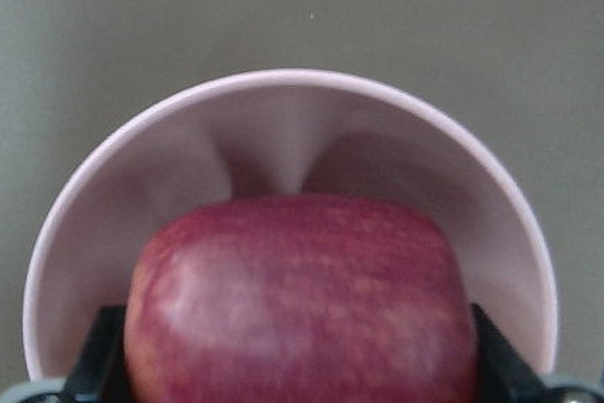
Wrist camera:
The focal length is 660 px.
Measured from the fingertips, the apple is 1.7 inches away.
